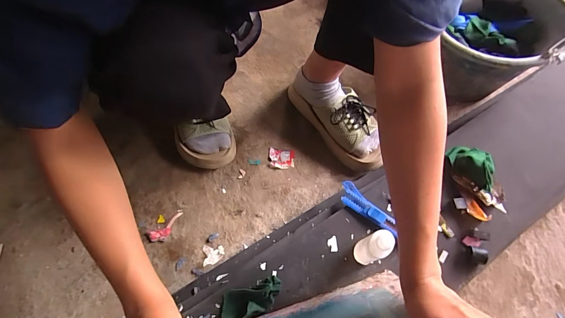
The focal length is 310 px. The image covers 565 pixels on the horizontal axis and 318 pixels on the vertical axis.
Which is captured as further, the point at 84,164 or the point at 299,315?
the point at 299,315

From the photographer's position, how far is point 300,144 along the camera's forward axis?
0.595 meters

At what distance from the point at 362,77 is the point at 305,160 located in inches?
8.84

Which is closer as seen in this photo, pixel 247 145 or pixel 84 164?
pixel 84 164

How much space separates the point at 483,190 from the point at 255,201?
1.235 ft

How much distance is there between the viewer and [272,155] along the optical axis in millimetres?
585

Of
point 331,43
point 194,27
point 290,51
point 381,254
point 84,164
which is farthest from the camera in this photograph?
point 290,51

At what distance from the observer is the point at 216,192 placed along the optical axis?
0.557 meters

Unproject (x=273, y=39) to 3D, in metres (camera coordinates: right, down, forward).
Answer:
(-0.022, -0.278, 0.713)

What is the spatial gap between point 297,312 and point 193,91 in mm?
303

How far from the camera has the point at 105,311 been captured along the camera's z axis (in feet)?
1.530

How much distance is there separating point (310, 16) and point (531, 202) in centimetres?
58.5

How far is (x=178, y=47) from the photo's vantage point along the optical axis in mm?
243

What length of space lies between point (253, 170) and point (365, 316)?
12.26 inches

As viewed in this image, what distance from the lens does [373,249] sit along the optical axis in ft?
1.255

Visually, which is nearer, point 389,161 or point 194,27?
point 194,27

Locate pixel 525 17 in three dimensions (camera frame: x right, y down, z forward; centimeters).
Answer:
(47.9, -27.9, 60.3)

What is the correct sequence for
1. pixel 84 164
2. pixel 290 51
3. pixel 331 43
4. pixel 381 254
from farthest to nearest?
pixel 290 51, pixel 331 43, pixel 381 254, pixel 84 164

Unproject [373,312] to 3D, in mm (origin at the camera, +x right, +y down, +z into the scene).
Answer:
(106, 179, 356)

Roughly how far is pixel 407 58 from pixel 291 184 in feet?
1.082

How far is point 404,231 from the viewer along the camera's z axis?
0.327 metres

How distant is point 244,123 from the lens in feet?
2.015

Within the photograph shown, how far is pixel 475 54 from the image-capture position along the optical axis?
51.9 cm
